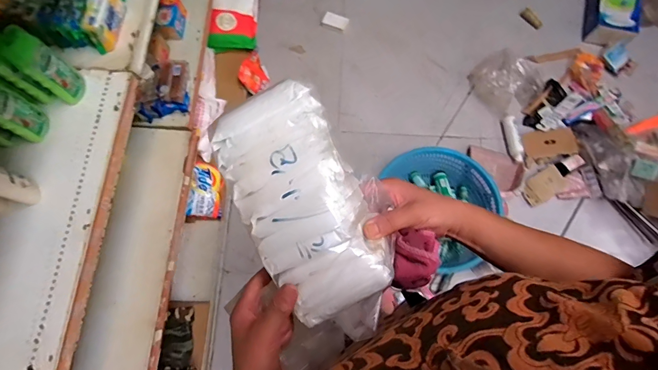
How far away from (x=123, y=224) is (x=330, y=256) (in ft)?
2.784

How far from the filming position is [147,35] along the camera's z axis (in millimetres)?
811

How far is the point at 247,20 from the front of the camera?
1.431m

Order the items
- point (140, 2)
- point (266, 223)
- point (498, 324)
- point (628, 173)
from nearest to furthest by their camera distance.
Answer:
1. point (498, 324)
2. point (266, 223)
3. point (140, 2)
4. point (628, 173)

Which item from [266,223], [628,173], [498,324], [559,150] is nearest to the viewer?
[498,324]

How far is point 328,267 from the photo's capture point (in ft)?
1.146

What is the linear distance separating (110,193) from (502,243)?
68.6cm

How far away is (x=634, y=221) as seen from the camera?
1.358 m

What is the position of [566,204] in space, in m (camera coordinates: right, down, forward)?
(0.925, 0.075, 1.404)

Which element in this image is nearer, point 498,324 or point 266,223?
point 498,324

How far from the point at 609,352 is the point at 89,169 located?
80.3 cm

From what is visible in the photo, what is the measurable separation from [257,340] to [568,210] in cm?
146.2

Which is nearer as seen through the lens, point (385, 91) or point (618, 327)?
point (618, 327)

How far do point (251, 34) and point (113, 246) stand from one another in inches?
36.83

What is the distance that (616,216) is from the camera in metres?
1.376

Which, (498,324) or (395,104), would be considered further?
(395,104)

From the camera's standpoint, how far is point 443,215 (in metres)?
0.402

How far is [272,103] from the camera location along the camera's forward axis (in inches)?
14.56

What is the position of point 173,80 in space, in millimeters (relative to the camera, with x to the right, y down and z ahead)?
(-435, -291, 1007)

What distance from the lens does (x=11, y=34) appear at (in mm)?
590

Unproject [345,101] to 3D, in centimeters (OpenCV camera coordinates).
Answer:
(6.8, -34.8, 149.8)

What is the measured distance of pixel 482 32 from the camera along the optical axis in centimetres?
161.4

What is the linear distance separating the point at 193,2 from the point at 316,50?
1.808 ft
